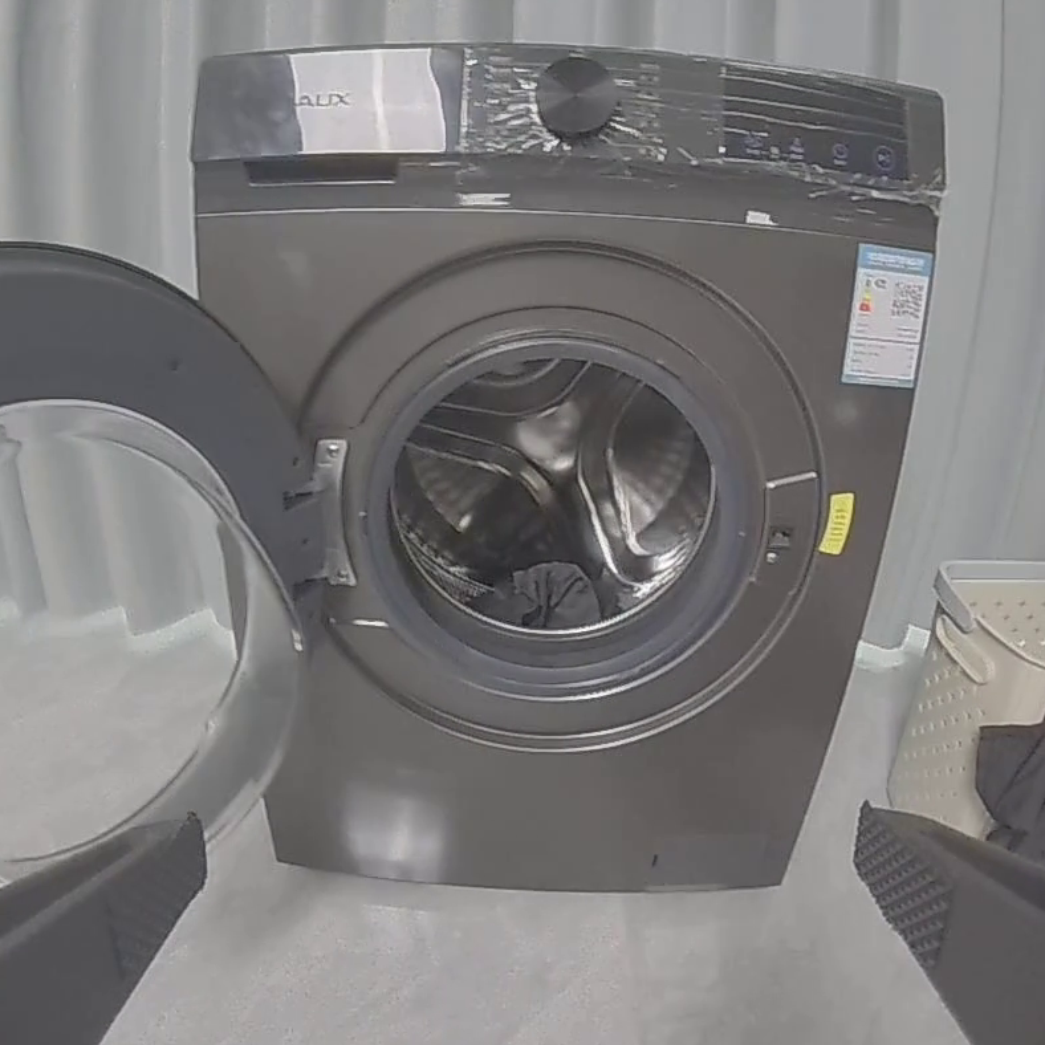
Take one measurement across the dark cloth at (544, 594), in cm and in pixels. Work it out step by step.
Physical size ≈ 13.2 cm
Opposite edges: (482, 594), (596, 594)
Apparent size = 596 - 482 = 114 px
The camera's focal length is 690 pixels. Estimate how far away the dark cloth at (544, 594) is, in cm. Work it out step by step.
Depth = focal length × physical size / apparent size = 690 × 13.2 / 114 = 79.9 cm
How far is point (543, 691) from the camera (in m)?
0.626
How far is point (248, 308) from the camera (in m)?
0.522
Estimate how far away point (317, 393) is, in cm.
54.8
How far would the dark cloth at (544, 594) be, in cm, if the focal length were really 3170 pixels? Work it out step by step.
Depth = focal length × physical size / apparent size = 3170 × 13.2 / 114 = 367.1 cm
